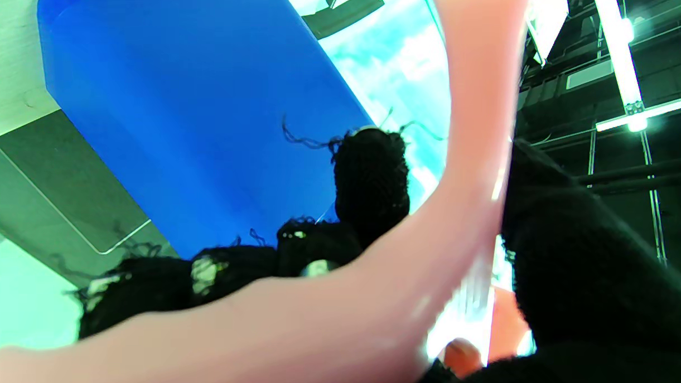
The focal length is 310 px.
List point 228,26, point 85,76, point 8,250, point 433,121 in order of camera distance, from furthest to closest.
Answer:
1. point 433,121
2. point 8,250
3. point 228,26
4. point 85,76

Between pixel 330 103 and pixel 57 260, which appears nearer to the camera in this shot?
pixel 330 103

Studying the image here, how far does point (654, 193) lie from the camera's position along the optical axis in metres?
2.45

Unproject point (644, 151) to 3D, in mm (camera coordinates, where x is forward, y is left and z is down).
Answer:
(2699, -2642, -350)

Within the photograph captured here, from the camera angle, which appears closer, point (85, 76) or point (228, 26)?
point (85, 76)

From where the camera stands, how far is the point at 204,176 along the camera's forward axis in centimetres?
20.5

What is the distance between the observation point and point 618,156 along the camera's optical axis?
2.85 metres

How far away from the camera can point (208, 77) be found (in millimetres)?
210

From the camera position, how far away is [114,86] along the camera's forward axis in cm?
18.7

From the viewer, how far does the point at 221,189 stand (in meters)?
0.21

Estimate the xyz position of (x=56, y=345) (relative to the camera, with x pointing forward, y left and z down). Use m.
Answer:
(0.332, 0.328, 0.178)

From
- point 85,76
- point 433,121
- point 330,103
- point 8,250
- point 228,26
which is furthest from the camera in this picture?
point 433,121

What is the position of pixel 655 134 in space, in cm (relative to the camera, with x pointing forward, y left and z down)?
(273.6, -277.7, -50.2)

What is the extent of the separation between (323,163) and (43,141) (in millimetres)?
371

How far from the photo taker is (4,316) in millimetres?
319

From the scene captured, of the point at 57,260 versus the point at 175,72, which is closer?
the point at 175,72

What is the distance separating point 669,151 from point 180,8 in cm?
372.3

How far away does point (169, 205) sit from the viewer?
0.794 feet

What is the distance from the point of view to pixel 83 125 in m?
0.26

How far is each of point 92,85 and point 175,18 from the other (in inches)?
2.78

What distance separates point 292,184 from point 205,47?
115mm

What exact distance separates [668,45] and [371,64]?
14.544 ft

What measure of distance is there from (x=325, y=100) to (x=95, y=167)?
33.0 centimetres
